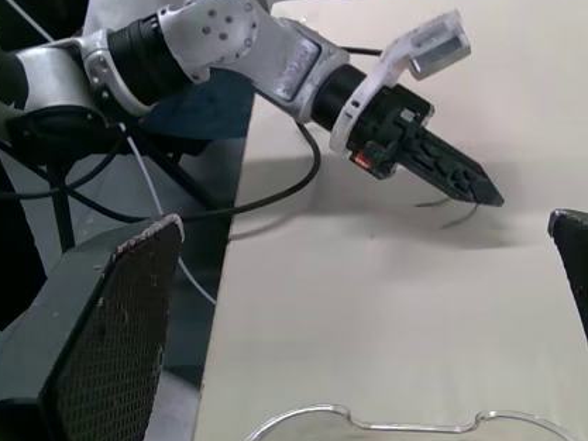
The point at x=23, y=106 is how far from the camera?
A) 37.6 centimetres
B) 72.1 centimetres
A

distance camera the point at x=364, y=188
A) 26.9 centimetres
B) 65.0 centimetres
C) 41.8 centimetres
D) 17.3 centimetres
C

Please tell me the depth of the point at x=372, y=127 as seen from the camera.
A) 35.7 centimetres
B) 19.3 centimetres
A

